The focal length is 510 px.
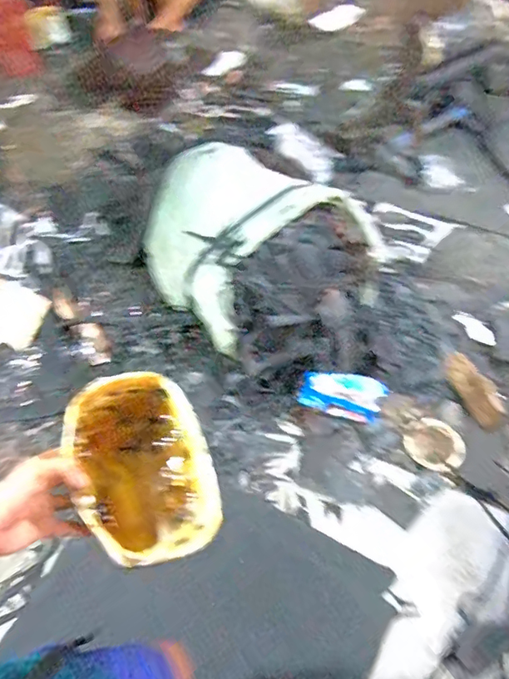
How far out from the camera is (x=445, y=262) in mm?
1738

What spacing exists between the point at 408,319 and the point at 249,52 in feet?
5.308

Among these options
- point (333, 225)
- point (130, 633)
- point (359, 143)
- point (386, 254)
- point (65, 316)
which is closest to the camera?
point (130, 633)

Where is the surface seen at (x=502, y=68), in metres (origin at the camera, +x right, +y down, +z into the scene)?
(0.908, -0.990, 1.859)

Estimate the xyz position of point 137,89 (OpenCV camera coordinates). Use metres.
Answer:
(-0.518, -1.108, 2.253)

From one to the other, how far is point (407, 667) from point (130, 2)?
8.380 feet

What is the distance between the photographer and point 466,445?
53.24 inches

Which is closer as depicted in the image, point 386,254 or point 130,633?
point 130,633

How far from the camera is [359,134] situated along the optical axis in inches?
80.44

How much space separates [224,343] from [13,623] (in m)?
0.843

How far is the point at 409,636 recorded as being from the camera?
1.119 m

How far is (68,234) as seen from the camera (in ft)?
5.705

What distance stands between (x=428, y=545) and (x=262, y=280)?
77.7cm

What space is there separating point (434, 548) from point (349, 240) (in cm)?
82.0

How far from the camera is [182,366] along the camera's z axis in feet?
4.821

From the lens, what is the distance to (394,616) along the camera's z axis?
1150 mm

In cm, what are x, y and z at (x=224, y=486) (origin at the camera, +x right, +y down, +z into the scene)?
(-8.1, 39.0, 135.2)

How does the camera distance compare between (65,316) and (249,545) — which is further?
(65,316)

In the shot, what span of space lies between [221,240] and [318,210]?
10.74 inches

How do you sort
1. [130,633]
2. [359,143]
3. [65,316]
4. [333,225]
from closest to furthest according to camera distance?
[130,633] < [333,225] < [65,316] < [359,143]

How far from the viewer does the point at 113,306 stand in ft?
5.074

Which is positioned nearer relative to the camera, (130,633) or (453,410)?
(130,633)

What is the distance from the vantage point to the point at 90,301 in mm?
1547
